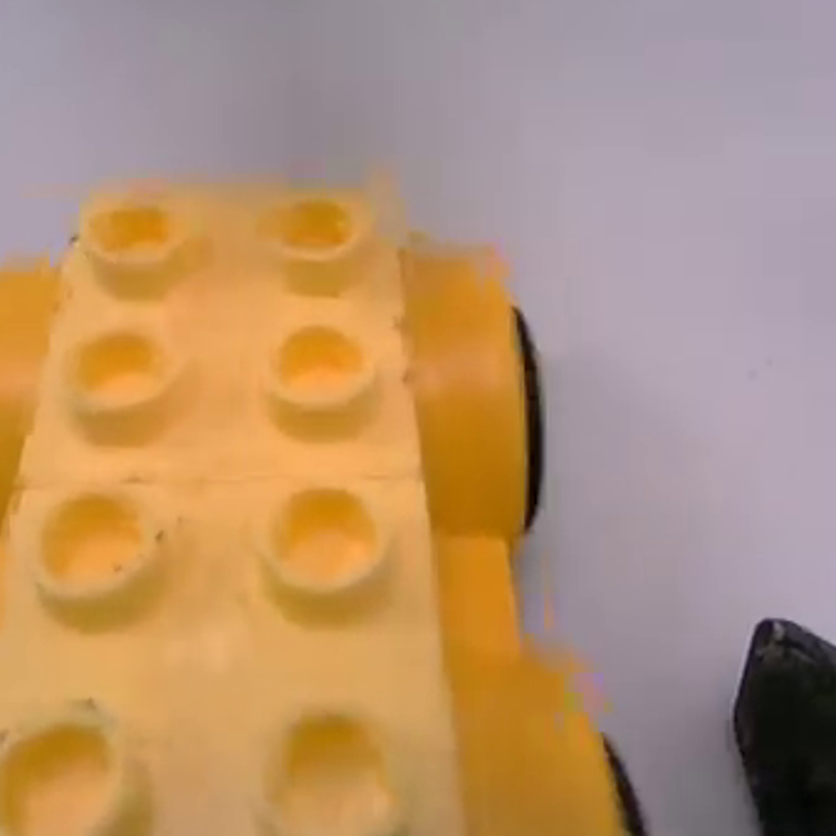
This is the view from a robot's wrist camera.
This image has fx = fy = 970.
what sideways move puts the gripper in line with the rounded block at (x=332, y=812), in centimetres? right: 0.2 cm
